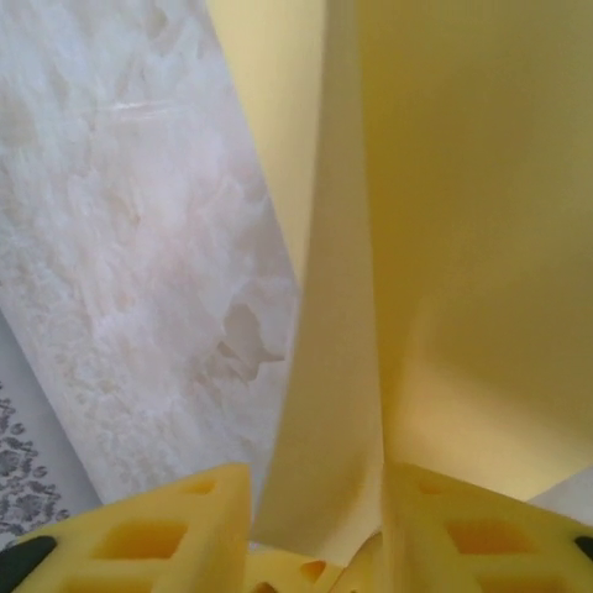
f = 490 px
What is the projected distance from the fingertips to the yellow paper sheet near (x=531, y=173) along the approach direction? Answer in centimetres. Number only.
1.7

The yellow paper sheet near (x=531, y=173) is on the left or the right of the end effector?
right

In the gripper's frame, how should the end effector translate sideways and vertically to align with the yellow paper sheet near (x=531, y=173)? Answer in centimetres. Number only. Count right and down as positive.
3.7, -5.6

